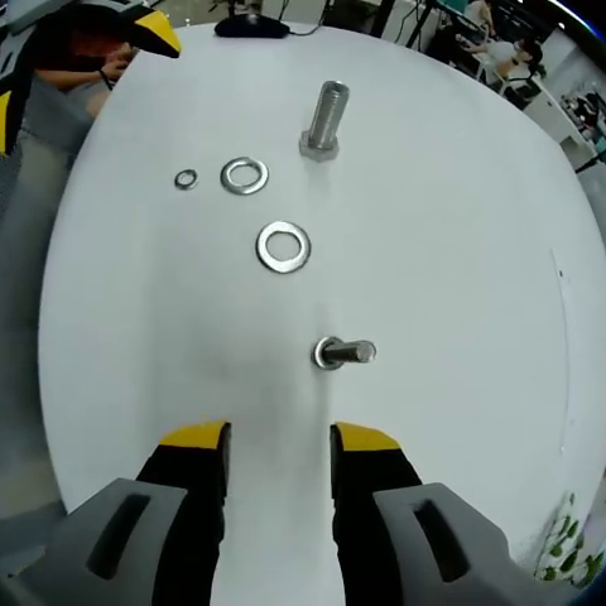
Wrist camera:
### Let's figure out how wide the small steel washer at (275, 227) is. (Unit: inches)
1.4 inches

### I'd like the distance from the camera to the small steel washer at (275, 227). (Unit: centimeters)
17.2 centimeters

